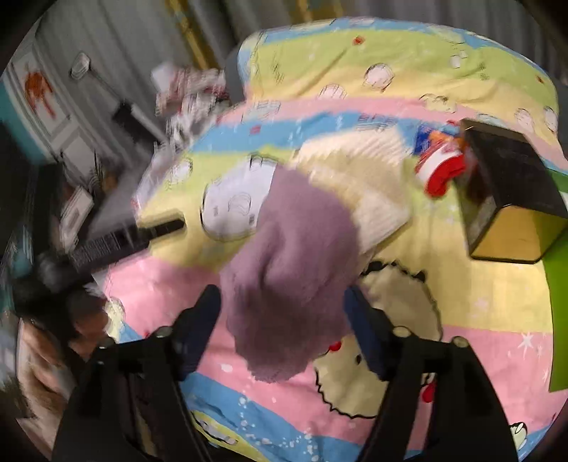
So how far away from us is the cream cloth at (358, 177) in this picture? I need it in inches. I'd say 7.1 in.
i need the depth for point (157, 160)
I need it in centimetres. Estimated at 51.9 cm.
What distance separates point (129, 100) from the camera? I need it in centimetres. 104.7 cm.
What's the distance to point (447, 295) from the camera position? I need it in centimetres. 15.9 cm from the camera.
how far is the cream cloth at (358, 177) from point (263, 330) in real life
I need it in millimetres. About 145 mm.
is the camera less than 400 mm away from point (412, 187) Yes.
